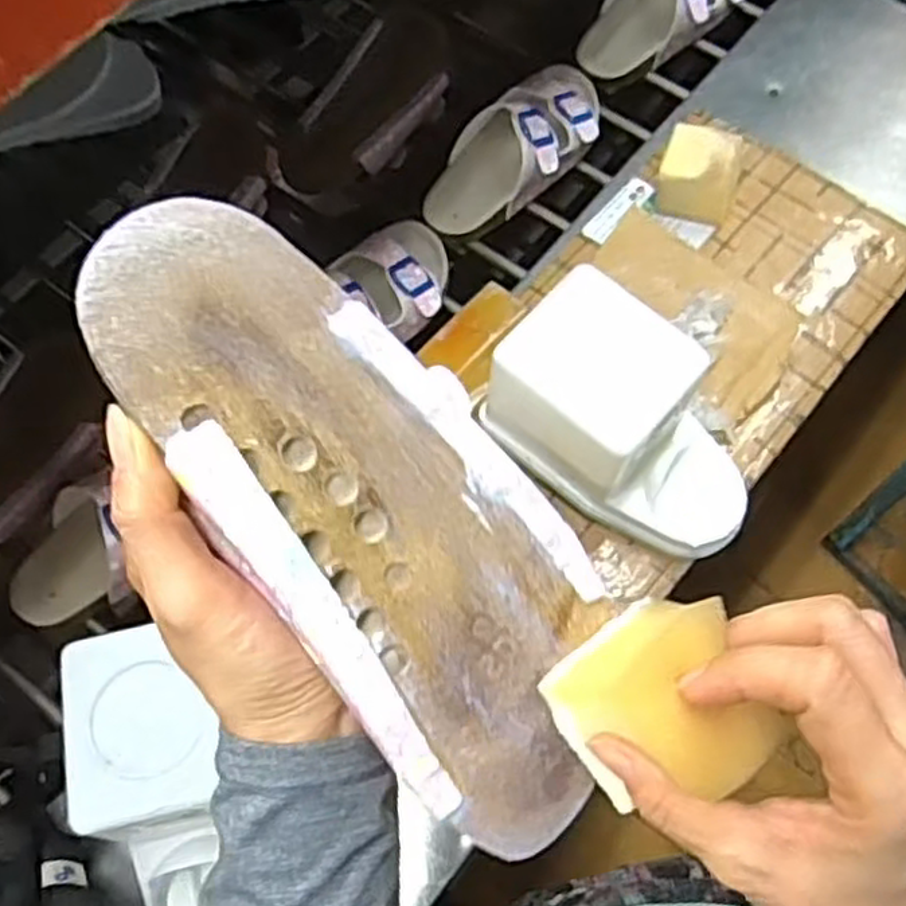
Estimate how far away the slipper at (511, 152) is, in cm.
78.9
